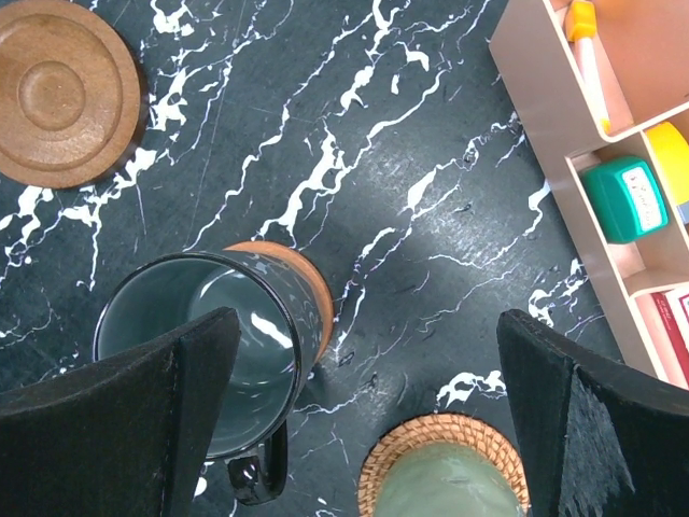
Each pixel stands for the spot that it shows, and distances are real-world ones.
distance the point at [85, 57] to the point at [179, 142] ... 70 mm
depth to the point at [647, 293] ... 243 mm
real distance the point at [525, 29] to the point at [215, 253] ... 175 mm
